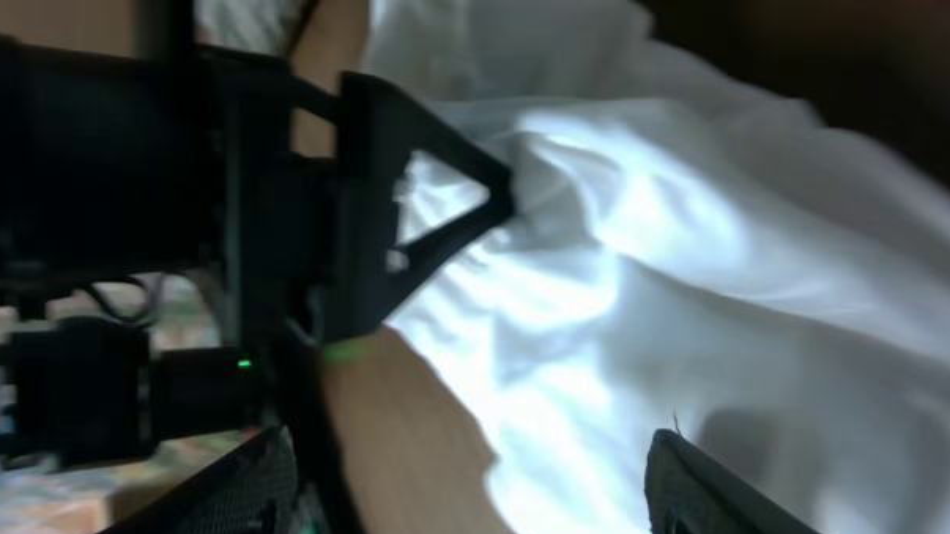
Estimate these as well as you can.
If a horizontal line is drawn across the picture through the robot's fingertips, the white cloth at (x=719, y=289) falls above it.
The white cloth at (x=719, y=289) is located 0.09 metres from the end effector's fingertips.
